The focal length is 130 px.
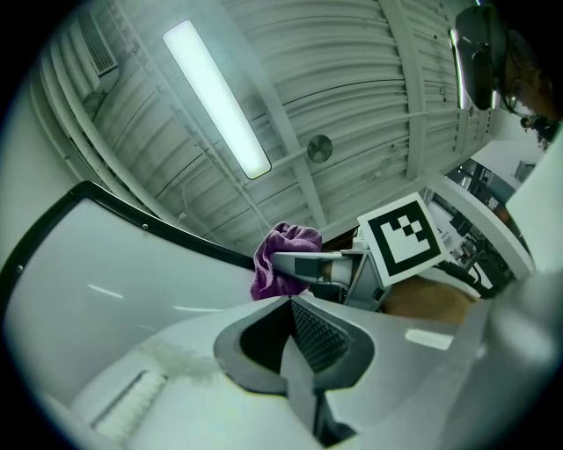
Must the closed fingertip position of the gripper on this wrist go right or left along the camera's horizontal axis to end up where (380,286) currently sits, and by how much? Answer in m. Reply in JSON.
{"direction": "right", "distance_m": 0.073}

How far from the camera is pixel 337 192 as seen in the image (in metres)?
1.576

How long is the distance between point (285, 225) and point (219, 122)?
0.822 metres

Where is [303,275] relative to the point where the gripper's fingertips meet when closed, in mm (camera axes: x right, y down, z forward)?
(12, 0, 38)

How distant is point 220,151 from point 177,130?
0.428 meters

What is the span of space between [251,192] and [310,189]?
0.613 metres

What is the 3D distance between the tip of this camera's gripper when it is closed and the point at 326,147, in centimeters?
99.3

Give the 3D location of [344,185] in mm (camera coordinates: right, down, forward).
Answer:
(721, -537, 1516)

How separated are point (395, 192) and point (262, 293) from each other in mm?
2065

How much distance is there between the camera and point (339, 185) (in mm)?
1507

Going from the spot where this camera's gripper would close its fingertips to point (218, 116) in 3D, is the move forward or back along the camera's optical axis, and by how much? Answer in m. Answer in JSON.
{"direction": "forward", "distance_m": 0.470}

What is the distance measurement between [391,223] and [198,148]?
1.371 m

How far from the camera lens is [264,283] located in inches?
6.52

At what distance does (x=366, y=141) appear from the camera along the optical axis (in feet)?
3.907

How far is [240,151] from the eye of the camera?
0.752 metres

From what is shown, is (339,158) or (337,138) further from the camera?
(339,158)

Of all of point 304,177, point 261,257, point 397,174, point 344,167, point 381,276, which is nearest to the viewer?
point 381,276

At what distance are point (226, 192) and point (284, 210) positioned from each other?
26.96 inches

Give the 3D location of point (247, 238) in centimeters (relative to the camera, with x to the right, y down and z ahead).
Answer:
(-50.7, 13.4, 174.4)

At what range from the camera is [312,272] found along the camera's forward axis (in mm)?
140

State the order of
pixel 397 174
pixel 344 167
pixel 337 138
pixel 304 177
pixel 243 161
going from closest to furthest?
pixel 243 161
pixel 337 138
pixel 304 177
pixel 344 167
pixel 397 174

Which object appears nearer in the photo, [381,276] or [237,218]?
[381,276]

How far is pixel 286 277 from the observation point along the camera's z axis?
0.172 m

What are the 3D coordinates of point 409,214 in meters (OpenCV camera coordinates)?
(0.108, -0.012, 0.092)

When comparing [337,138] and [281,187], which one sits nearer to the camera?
[337,138]

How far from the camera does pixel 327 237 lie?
1.710 meters

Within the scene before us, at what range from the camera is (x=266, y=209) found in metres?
1.524
